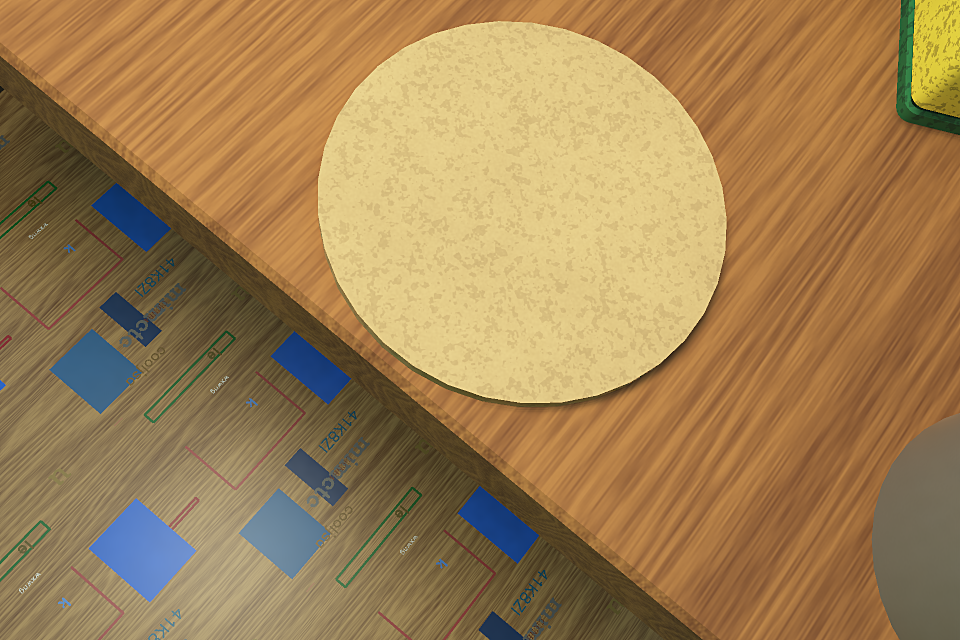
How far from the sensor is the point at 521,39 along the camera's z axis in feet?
0.781

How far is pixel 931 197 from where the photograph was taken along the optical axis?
0.808ft

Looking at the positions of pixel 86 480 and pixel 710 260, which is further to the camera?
pixel 86 480

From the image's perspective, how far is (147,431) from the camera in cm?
90.2

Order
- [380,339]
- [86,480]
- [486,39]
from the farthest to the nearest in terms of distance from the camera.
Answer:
1. [86,480]
2. [486,39]
3. [380,339]

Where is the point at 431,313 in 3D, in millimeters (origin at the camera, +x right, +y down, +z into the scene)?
(-11, -1, 213)

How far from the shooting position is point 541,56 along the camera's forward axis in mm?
237

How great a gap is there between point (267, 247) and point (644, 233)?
86 millimetres

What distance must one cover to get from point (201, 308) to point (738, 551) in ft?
2.642

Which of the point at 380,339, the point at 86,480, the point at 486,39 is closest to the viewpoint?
the point at 380,339

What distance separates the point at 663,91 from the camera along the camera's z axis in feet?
0.786

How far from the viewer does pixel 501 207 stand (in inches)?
8.80

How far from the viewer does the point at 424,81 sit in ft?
0.757

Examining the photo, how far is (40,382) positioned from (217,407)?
16.2 centimetres

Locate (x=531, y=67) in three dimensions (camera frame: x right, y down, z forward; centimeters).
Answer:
(1.3, -6.1, 23.6)

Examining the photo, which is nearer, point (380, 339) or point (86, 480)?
point (380, 339)

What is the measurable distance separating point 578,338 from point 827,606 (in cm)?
7.9

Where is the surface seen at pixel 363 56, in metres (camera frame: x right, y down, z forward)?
(-0.028, -0.064, 0.235)

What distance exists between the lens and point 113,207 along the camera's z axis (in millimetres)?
963

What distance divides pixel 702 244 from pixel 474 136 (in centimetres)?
5.9

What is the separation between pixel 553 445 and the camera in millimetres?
212

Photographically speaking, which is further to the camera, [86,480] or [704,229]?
[86,480]
